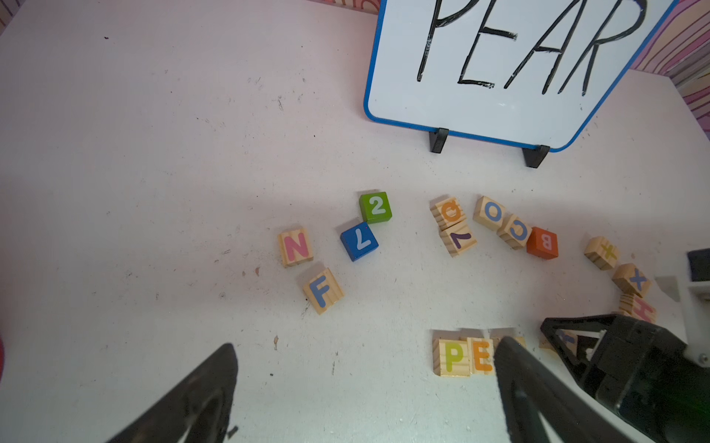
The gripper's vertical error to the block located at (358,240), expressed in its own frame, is 0.047 metres down.
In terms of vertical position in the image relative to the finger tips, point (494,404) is further down.
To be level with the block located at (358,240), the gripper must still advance 0.155 metres.
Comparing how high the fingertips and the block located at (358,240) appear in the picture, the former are lower.
